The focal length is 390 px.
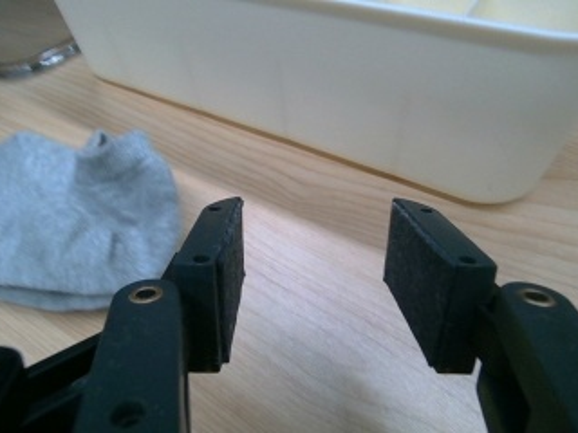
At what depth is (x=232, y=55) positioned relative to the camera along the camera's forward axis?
18.0 centimetres

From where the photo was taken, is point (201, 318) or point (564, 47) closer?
point (201, 318)

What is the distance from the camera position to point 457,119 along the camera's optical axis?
0.14 metres

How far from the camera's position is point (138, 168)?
0.551 feet

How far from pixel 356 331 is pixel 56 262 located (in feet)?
0.38

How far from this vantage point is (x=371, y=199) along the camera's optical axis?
178mm

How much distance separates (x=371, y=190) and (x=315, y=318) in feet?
0.23

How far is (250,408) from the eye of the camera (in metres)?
0.12

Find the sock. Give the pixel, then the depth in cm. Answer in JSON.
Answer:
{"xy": [37, 221], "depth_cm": 16.3}

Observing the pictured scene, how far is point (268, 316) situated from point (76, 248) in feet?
0.27

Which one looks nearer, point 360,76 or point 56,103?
point 360,76

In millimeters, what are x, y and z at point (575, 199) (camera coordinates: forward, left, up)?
(172, -125, 7)

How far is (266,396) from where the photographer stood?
0.12m

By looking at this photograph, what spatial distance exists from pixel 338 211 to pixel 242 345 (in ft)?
0.23

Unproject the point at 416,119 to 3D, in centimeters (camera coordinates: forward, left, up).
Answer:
(15.2, -4.9, 3.7)

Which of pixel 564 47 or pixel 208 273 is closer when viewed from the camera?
pixel 208 273

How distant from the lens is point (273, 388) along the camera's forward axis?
125 mm

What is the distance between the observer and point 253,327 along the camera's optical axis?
0.14 metres
